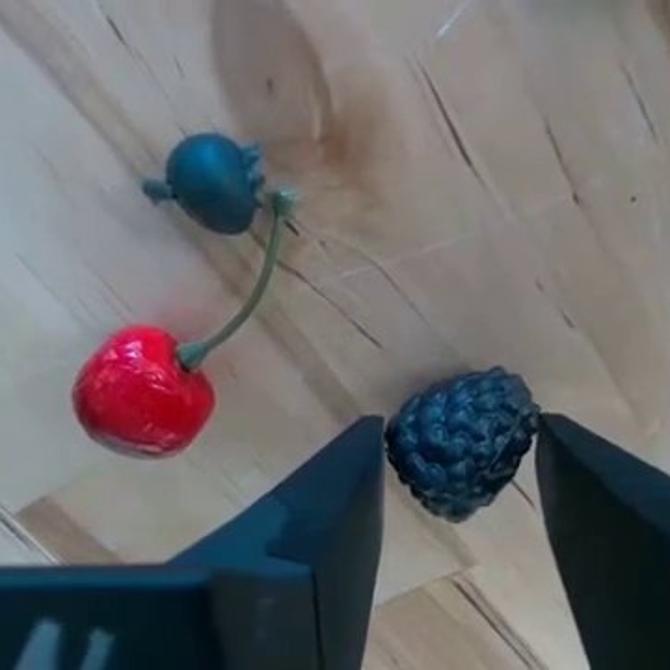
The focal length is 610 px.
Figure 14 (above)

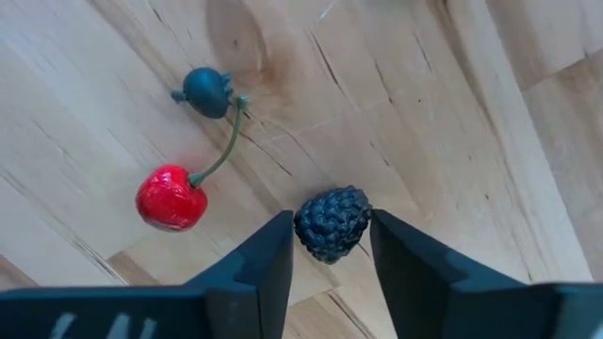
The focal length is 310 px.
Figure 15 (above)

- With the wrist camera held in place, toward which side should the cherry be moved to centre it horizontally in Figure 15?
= right
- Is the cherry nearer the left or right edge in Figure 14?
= left
